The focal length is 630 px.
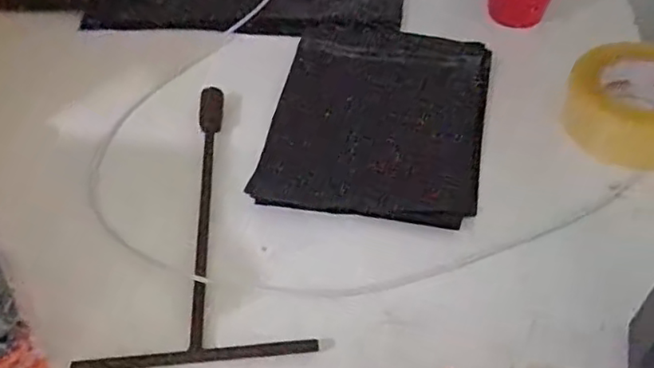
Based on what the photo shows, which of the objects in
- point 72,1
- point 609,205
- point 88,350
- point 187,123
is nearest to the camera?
point 88,350

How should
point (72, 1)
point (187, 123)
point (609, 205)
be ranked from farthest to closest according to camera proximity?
point (72, 1)
point (187, 123)
point (609, 205)

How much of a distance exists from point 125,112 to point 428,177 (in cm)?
32.1

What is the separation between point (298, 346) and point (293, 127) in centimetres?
23.5

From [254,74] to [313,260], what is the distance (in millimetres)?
240

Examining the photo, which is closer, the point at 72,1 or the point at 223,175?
the point at 223,175

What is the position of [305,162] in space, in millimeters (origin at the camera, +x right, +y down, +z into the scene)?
(-20, -20, 588)

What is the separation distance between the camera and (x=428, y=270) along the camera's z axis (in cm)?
50.8

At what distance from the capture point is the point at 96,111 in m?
0.649

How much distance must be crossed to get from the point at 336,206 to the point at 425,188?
0.080 m

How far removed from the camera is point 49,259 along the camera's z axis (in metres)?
0.530

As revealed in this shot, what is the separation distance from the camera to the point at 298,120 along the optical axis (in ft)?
2.051

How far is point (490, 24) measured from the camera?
741 mm

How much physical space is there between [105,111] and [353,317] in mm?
348

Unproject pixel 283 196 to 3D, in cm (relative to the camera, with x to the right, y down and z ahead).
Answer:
(-3.9, 1.1, 56.3)

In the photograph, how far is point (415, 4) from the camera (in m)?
0.773

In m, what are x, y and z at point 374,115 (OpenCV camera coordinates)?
(0.047, -0.067, 0.616)

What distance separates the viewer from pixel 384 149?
0.589 meters

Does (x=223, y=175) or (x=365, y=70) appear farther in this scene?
(x=365, y=70)

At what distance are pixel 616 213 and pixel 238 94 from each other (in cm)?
38.0

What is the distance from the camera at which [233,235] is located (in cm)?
53.7

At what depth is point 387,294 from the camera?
0.502 metres

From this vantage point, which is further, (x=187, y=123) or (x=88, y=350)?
(x=187, y=123)
